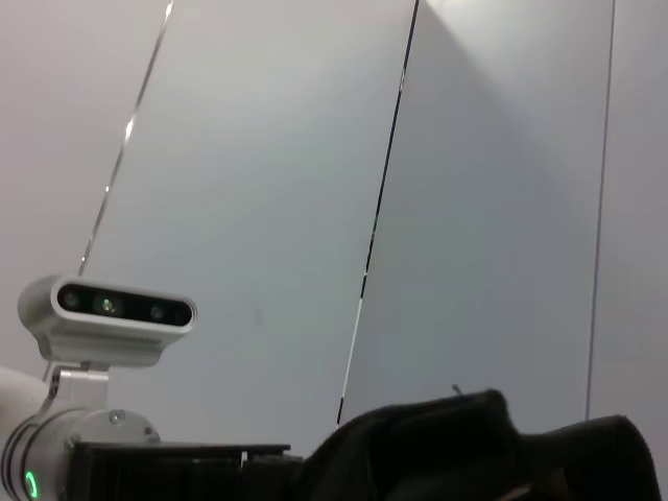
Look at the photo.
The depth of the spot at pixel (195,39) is 88.2 cm.
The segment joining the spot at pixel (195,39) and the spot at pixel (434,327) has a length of 51.2 cm.
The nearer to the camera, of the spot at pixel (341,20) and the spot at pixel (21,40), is the spot at pixel (21,40).
